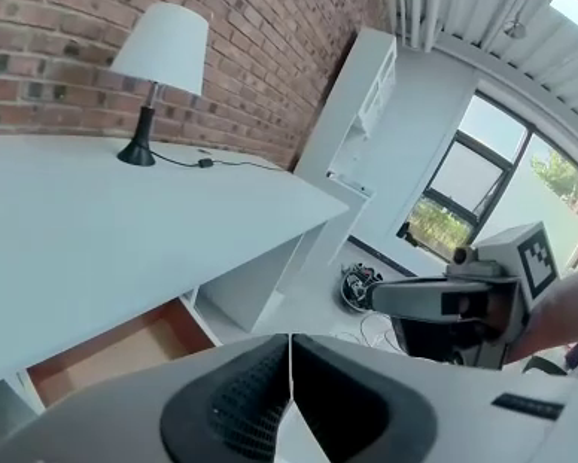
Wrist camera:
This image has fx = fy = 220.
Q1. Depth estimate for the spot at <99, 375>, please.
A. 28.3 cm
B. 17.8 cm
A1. A

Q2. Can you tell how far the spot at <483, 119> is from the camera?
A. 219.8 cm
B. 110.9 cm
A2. A

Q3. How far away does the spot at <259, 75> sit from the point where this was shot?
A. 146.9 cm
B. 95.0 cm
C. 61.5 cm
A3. B

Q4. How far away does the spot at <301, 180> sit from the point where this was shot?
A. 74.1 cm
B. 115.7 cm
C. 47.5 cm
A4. B

